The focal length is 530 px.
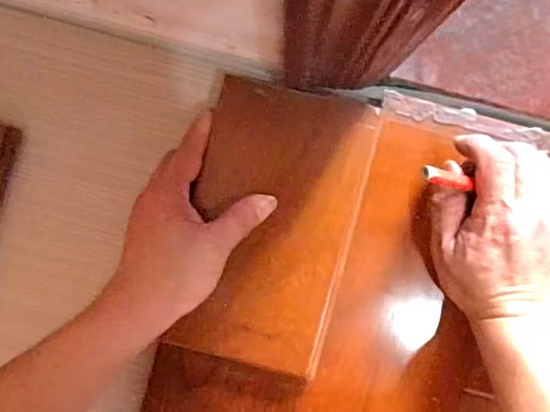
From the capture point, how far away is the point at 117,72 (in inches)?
17.66

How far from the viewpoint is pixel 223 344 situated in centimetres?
40.5

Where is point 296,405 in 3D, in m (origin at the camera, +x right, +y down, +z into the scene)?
(0.017, 0.162, 0.428)

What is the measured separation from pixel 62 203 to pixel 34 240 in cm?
4.0

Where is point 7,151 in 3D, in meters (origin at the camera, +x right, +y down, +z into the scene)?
(-0.223, -0.046, 0.436)

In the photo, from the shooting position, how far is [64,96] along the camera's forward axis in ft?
1.469

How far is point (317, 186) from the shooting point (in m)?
0.407

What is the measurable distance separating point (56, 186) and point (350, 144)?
0.843ft

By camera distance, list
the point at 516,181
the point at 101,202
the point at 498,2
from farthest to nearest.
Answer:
the point at 101,202 → the point at 498,2 → the point at 516,181

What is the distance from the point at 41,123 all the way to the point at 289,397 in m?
0.309

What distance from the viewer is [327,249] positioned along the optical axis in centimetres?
40.6

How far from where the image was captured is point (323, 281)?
1.338 feet

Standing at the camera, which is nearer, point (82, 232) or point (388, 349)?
point (388, 349)

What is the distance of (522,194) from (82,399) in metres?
0.321

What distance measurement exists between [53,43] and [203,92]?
13.5cm

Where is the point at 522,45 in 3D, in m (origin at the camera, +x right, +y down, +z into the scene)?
(0.191, -0.124, 0.410)

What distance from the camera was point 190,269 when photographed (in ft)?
1.193

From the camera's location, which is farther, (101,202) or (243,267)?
(101,202)

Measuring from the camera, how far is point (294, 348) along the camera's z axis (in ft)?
1.341

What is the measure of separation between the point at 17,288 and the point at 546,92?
0.466 m

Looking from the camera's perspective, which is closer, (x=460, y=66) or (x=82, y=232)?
(x=460, y=66)

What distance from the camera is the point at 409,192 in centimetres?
42.1

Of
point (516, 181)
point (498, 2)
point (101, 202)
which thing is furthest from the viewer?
point (101, 202)
